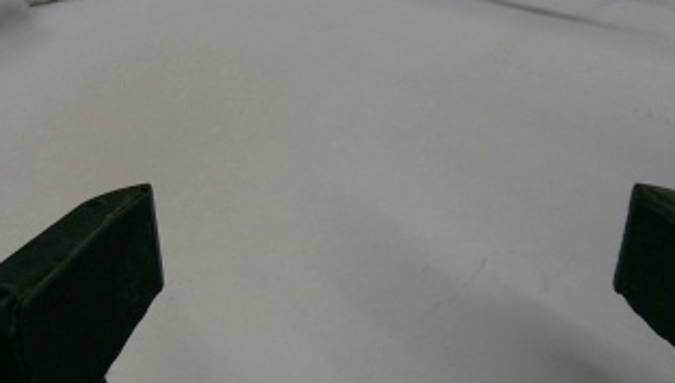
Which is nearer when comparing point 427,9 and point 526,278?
point 526,278

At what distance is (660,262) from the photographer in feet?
0.255

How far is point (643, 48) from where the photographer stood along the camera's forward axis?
17.6 cm

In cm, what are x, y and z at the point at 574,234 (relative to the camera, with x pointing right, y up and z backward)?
(7.1, -1.3, -14.1)

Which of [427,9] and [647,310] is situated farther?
[427,9]

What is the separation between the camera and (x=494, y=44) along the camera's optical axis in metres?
0.202

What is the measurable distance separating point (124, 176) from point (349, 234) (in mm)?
119

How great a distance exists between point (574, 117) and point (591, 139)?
11 millimetres

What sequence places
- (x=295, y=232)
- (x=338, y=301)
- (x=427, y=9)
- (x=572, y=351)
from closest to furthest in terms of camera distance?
1. (x=572, y=351)
2. (x=338, y=301)
3. (x=295, y=232)
4. (x=427, y=9)

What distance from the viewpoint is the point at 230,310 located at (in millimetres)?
159

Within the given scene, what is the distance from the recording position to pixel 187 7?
311 millimetres

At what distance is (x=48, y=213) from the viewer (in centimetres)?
21.9

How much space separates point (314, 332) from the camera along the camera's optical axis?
14.6 centimetres

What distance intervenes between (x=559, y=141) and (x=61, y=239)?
0.497 feet

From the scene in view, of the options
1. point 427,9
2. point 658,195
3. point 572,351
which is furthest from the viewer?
point 427,9

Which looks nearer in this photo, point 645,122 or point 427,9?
point 645,122

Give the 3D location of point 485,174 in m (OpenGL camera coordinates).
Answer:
(0.052, 0.006, -0.163)

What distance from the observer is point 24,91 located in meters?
0.302

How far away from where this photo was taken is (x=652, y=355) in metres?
0.116

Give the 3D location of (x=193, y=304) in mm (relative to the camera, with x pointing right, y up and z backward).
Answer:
(-49, -39, -165)

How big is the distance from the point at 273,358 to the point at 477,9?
0.588ft

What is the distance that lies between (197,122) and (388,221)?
116 mm

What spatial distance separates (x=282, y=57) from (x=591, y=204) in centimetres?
16.3
